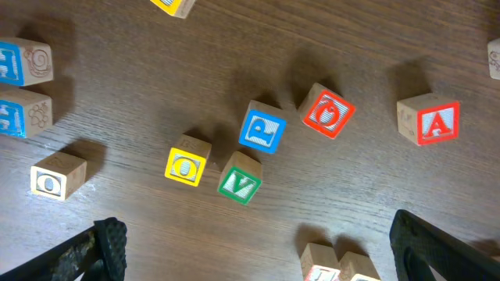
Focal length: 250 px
In gripper-forward terms, how far away is the cube near (x=26, y=66) from the tips?
1: 125 mm
2: 57 mm
1: 125 mm
If the end effector should aim straight at the cube near (x=26, y=66), what in-plane move is needed?
1: left by 169 mm, down by 39 mm
2: right by 169 mm, down by 39 mm
3: left by 169 mm, up by 39 mm
4: right by 169 mm, up by 39 mm
3: left by 169 mm, up by 39 mm
